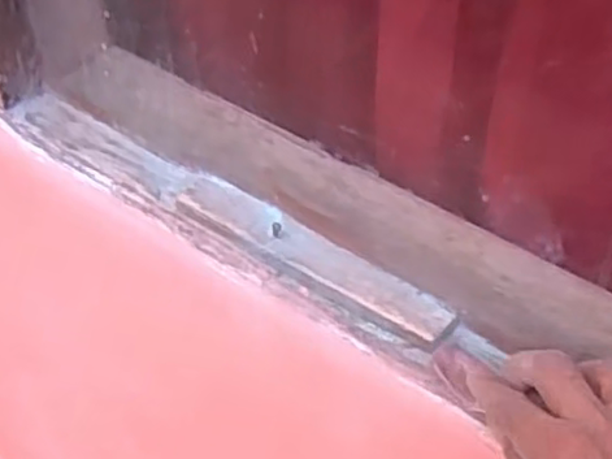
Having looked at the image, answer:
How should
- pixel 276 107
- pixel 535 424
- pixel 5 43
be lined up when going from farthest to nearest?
1. pixel 276 107
2. pixel 5 43
3. pixel 535 424

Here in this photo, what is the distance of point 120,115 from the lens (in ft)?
1.855

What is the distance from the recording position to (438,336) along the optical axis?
0.449 metres

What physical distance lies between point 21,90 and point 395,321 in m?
0.314

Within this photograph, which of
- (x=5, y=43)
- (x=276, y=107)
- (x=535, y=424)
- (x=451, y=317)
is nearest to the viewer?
(x=535, y=424)

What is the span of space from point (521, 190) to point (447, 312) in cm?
9.2

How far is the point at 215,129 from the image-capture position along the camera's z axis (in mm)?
558

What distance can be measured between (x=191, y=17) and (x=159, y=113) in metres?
0.103

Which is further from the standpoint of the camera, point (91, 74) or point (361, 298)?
point (91, 74)

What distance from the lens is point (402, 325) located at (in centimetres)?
45.5

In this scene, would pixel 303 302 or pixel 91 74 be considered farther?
pixel 91 74

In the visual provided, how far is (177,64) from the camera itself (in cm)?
63.3

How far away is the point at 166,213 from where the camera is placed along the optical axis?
528 mm

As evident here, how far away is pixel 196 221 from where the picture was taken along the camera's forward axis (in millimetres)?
511

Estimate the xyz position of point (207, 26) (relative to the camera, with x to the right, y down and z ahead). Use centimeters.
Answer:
(-7.5, -15.4, 62.6)

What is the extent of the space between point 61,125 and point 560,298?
34.7 cm

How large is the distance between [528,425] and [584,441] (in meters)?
0.028

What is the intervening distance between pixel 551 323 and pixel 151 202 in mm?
255

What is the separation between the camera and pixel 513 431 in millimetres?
383

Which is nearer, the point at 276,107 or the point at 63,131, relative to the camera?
the point at 63,131

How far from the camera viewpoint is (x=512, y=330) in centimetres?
45.2

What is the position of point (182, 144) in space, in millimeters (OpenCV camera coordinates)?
(-81, -56, 547)

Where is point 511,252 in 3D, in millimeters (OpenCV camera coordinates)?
(119, 13, 483)
